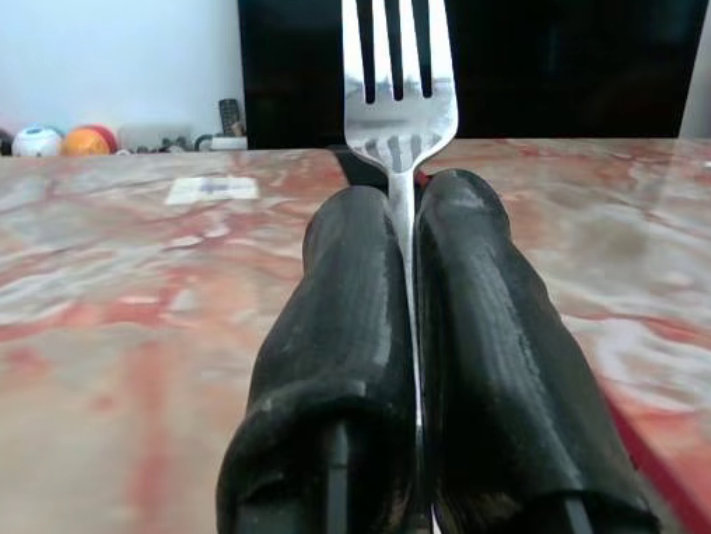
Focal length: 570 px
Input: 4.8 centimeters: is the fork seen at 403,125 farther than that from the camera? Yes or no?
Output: Yes
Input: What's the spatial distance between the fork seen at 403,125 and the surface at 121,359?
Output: 29.3 centimeters
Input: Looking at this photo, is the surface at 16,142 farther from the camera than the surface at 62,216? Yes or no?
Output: Yes
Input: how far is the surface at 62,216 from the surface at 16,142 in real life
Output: 84.0 centimeters
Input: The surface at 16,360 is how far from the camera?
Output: 35.1 centimeters
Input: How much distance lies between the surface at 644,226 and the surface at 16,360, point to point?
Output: 53.1 centimeters
